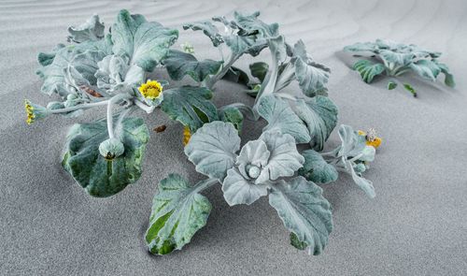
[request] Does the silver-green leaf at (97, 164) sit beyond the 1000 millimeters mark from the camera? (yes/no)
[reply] no
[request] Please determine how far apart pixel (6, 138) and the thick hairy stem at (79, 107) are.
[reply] 105 millimeters
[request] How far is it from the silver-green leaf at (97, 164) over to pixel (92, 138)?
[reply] 29 millimeters
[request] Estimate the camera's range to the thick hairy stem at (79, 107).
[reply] 454 millimeters
